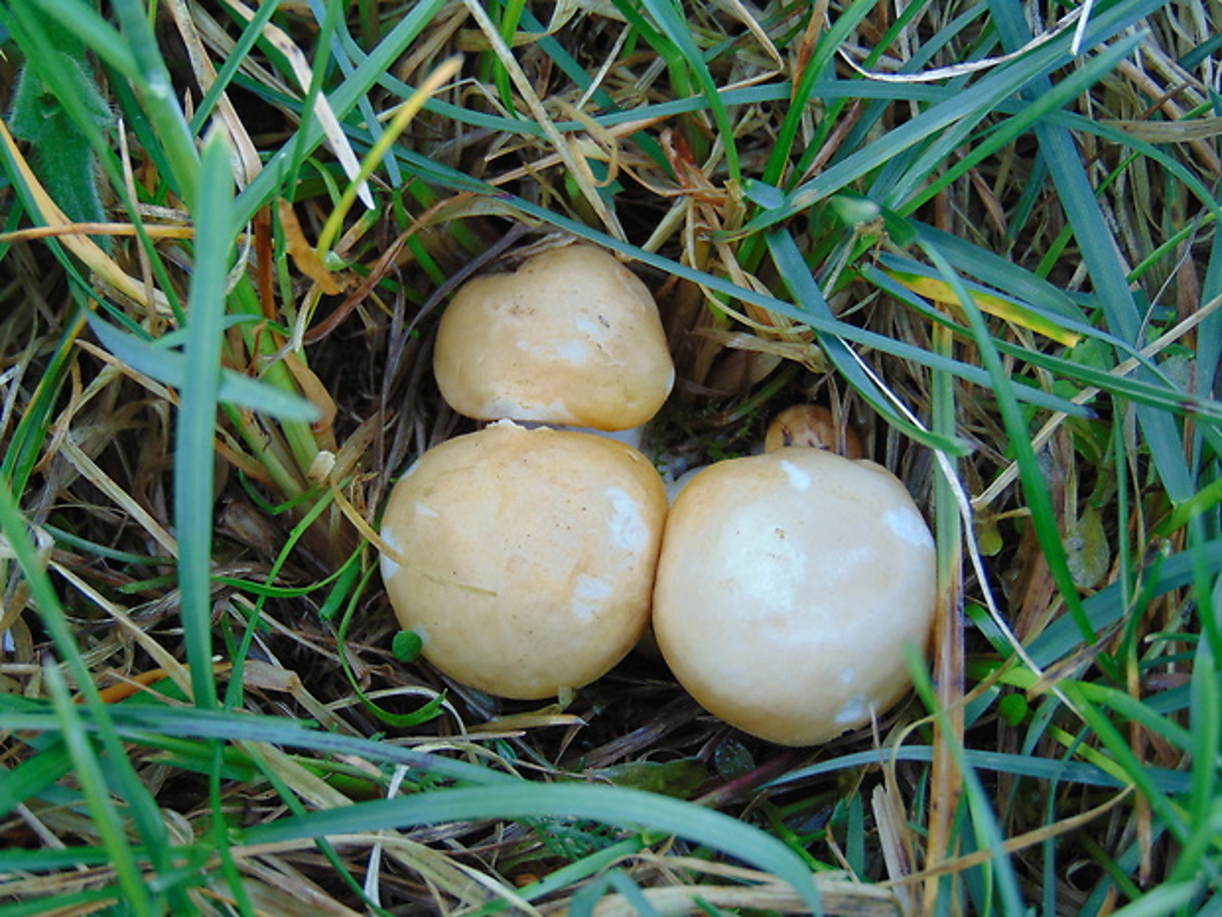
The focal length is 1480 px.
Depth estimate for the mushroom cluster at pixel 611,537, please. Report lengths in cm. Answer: Approximately 22.2 centimeters.
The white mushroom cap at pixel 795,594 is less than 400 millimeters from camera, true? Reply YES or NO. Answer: YES
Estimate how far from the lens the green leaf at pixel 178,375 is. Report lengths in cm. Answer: It's roughly 18.0 centimeters from the lens.
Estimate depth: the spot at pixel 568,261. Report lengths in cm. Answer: Maybe 23.9 centimeters.
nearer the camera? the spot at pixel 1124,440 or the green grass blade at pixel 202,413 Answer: The green grass blade at pixel 202,413 is nearer the lens.
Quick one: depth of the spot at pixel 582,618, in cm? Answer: Approximately 21.9 centimeters.
